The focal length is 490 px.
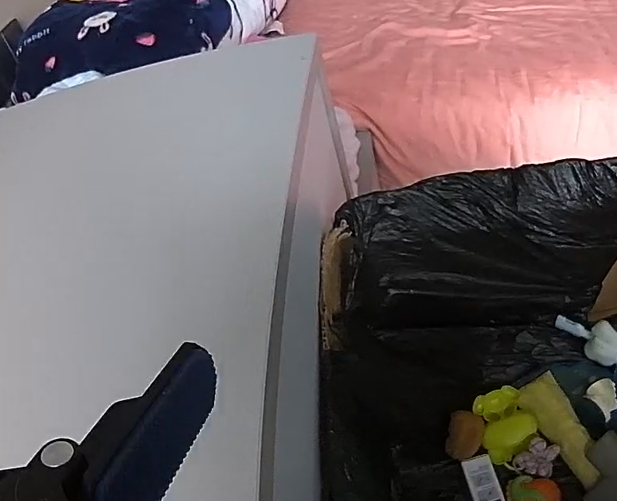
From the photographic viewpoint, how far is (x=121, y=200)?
288 millimetres

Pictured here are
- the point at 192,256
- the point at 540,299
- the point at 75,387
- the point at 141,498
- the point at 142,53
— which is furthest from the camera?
the point at 142,53

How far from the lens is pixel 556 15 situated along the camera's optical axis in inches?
32.32

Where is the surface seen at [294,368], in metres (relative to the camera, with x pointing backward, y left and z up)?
(-0.233, 0.008, -0.057)

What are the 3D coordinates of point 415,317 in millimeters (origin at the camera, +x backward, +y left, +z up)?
(-407, -90, -57)

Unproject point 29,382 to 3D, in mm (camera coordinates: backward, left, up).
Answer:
(-222, 150, -69)

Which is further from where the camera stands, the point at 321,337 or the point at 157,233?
the point at 321,337

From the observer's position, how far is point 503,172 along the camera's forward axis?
0.355 m

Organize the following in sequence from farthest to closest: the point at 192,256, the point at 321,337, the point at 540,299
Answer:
the point at 540,299 > the point at 321,337 > the point at 192,256

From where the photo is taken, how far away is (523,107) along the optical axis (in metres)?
0.709

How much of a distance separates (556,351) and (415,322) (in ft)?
0.528

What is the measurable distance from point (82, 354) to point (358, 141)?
0.576 meters

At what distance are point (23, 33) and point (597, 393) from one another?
0.857 m

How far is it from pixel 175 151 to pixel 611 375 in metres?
0.437

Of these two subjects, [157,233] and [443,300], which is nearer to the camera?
[157,233]

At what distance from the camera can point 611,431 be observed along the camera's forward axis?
0.353 m

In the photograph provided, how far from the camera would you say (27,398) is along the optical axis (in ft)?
0.709

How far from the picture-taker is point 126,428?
8.0 centimetres

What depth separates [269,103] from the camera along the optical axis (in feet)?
1.028

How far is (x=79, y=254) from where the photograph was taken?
0.267 m

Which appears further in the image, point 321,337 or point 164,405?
point 321,337

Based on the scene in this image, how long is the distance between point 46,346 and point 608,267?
45.0 cm

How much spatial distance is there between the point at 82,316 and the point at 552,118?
2.405ft
